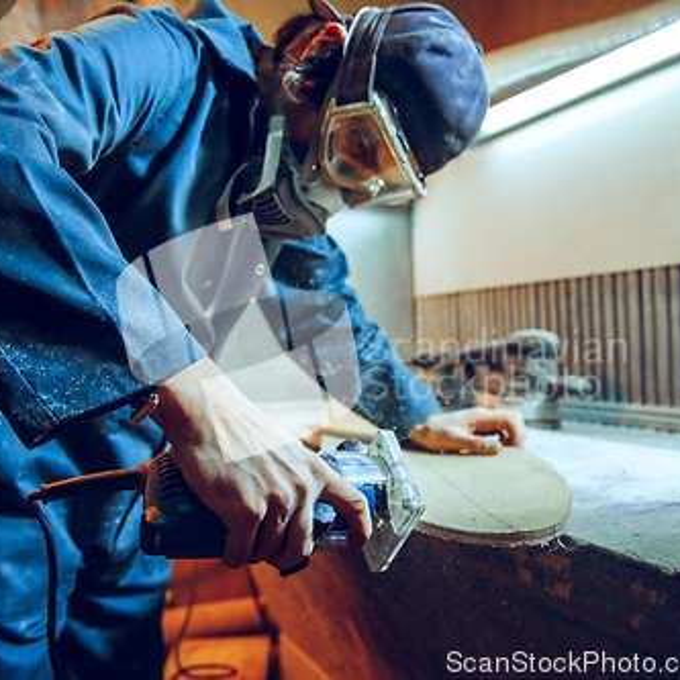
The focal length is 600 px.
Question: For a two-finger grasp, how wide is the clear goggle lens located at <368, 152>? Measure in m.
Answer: I'd estimate 0.152 m.

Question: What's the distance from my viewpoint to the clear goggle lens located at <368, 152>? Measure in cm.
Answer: It's 76.4 cm away.

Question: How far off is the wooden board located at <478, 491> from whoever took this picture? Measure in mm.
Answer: The wooden board located at <478, 491> sits about 703 mm away.

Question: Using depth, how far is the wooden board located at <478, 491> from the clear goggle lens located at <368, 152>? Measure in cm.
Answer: About 44.2 cm.

